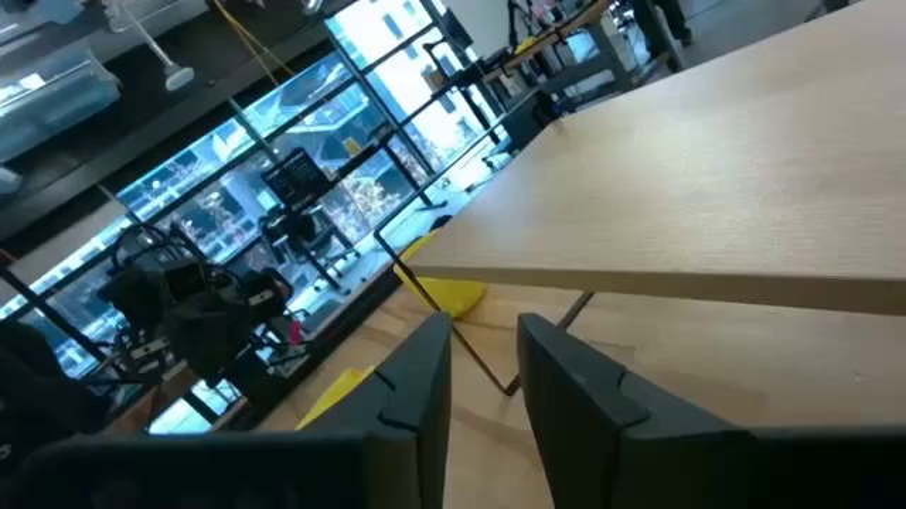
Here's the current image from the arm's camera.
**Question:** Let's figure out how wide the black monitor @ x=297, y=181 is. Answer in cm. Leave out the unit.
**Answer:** 49.5

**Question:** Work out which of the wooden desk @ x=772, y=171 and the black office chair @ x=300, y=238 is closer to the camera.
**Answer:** wooden desk

